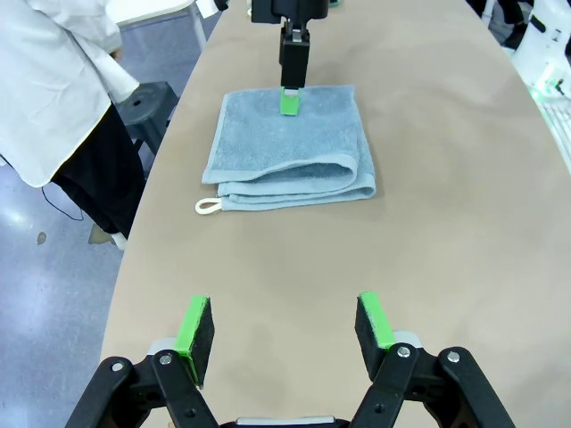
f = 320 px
> width of the folded grey-blue towel? Roughly is fine. Reply in plain English.
Somewhere near 196 millimetres.
